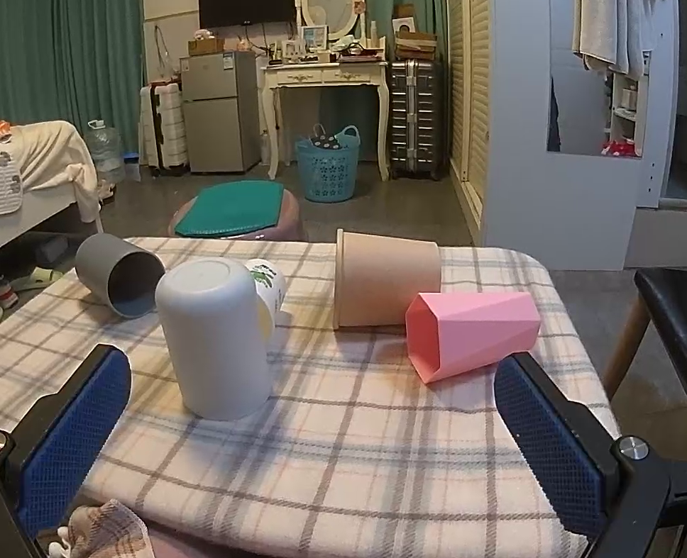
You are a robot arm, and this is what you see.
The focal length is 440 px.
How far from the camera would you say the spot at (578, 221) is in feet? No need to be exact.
5 ft
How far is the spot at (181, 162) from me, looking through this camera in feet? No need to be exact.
9 ft
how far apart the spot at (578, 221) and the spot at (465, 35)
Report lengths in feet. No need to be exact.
4 ft
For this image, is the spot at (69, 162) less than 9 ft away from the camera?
yes
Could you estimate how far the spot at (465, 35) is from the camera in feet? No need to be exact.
6 ft
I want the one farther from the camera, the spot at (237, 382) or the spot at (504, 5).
the spot at (504, 5)
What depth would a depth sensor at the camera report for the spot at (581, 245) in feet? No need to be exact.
5 ft
